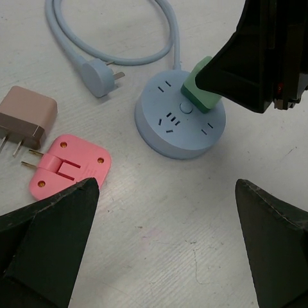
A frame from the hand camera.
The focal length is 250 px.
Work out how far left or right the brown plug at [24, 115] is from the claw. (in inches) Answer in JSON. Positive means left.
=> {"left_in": 4.9}
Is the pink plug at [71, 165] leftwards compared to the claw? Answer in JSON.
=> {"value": true}
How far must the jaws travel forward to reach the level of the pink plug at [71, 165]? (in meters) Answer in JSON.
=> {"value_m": 0.054}
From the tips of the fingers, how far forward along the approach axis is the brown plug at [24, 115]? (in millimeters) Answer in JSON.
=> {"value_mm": 81}
